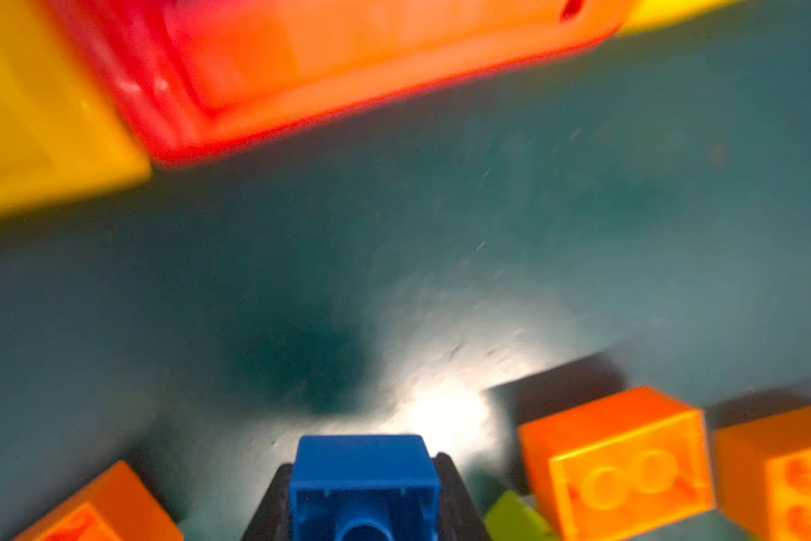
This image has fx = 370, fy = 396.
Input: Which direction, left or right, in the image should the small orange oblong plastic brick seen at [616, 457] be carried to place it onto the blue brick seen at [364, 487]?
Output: Left.
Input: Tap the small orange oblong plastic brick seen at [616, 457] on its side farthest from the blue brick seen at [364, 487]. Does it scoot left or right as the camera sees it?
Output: Left.
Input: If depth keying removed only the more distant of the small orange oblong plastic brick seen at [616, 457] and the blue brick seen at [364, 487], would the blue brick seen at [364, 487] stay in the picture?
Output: Yes.
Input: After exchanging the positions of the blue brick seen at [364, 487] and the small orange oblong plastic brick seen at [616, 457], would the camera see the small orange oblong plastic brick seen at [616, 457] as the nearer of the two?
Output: Yes.
